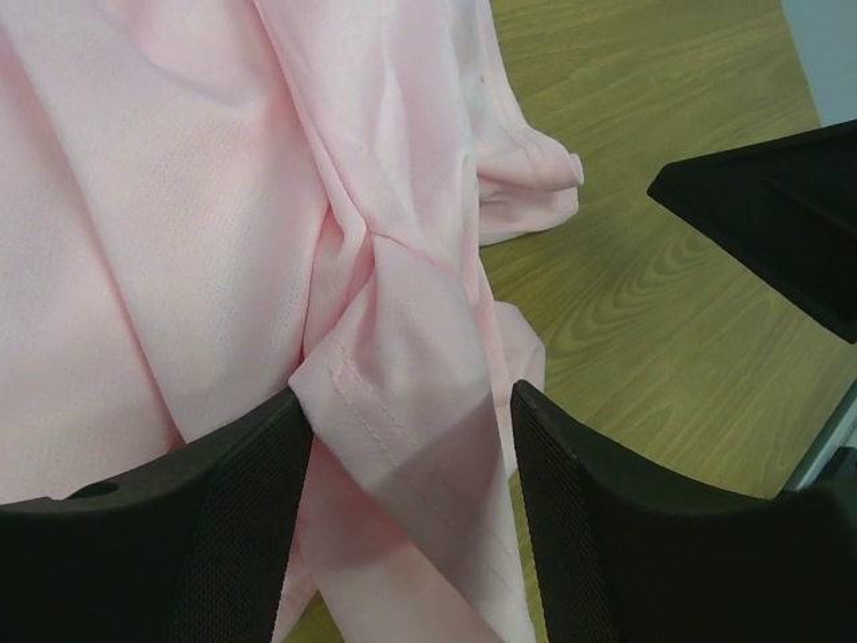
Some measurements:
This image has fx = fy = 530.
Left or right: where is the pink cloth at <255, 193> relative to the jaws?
Looks like left.
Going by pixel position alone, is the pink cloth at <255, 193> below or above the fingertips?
The pink cloth at <255, 193> appears above the fingertips in the image.
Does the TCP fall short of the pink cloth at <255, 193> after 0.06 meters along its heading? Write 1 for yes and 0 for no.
0
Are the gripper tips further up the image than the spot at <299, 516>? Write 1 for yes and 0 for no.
1.
